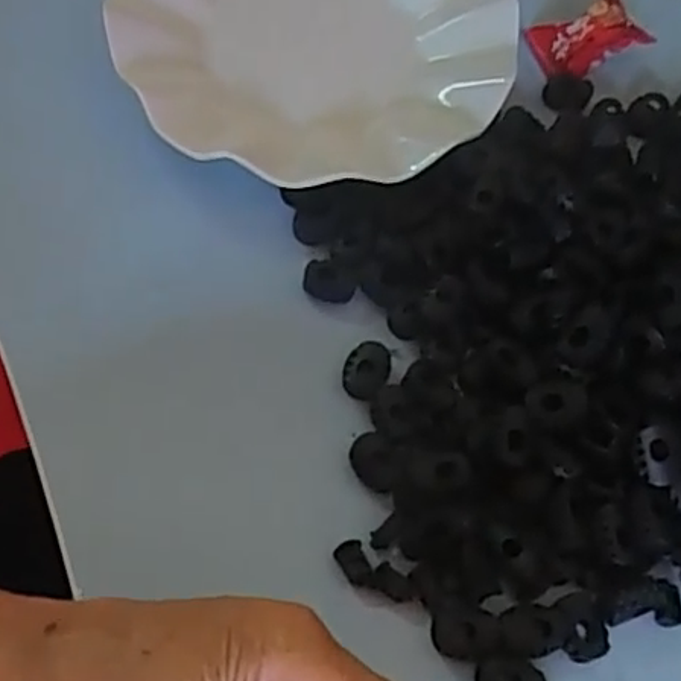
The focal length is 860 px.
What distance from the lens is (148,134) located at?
1.207 feet

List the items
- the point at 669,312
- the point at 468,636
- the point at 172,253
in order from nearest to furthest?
the point at 468,636 → the point at 669,312 → the point at 172,253

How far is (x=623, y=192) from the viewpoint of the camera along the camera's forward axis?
35.4 centimetres

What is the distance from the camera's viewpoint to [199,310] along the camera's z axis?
373 millimetres

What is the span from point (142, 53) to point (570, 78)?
0.198m

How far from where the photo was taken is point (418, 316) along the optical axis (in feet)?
1.117

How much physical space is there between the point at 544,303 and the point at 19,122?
0.830 feet

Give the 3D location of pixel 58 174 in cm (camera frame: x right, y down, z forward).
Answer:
(-13.0, -7.7, 39.1)

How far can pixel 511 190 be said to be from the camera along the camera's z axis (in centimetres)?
35.7

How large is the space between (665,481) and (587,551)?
3.6cm

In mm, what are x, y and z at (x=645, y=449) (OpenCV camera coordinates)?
(104, 37, 301)

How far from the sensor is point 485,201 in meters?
0.356

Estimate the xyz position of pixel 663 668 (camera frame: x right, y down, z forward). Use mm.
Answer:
(108, 110, 297)

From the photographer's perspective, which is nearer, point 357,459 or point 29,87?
point 357,459

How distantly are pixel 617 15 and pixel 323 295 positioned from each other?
0.647 feet

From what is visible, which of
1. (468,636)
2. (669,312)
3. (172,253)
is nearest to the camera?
(468,636)

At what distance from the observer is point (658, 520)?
302 millimetres

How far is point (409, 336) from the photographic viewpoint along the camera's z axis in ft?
1.126

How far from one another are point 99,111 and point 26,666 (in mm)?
243

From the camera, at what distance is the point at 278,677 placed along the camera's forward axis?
22.6 cm

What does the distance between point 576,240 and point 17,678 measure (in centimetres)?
24.8

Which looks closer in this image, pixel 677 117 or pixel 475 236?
pixel 475 236
